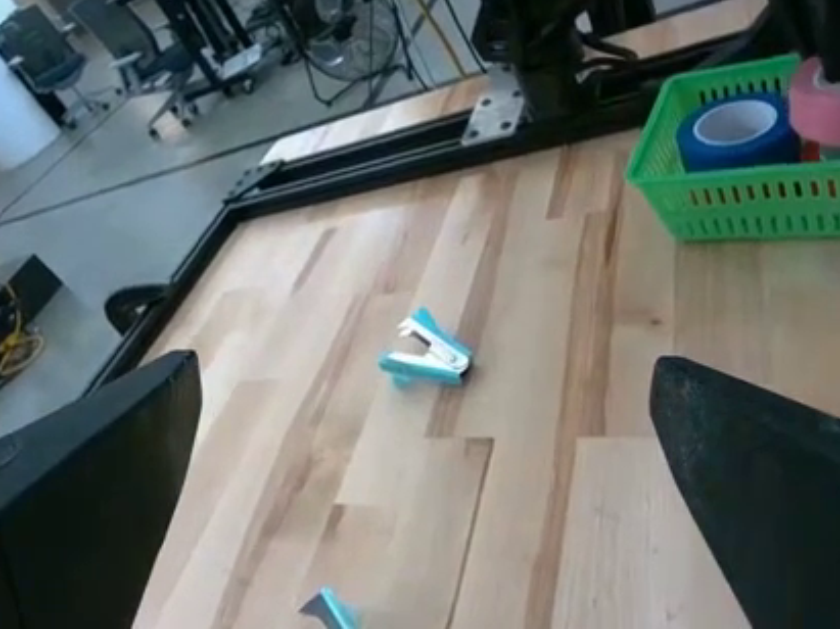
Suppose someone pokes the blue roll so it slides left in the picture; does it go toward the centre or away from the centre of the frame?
toward the centre
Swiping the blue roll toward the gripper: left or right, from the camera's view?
left
